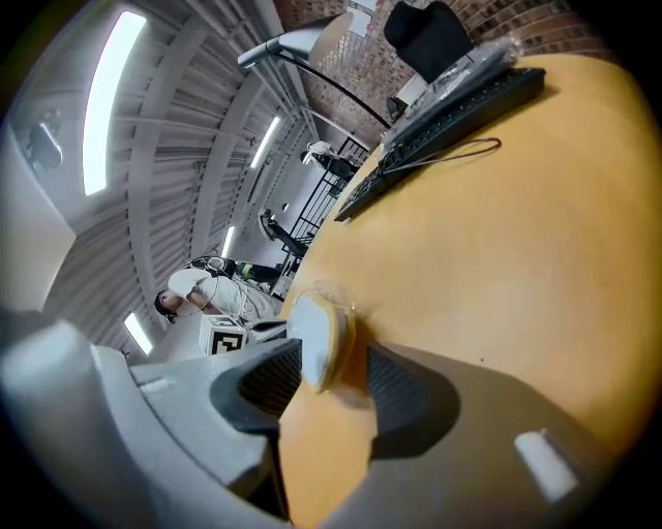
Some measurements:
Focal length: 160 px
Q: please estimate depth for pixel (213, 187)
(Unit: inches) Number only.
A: 91.3
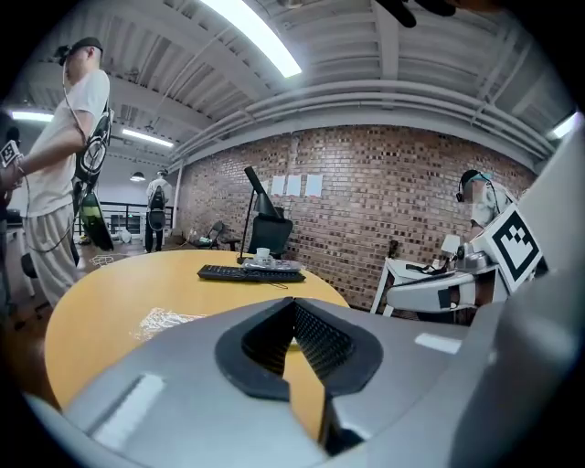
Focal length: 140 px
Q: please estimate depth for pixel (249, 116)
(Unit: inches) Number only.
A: 68.4
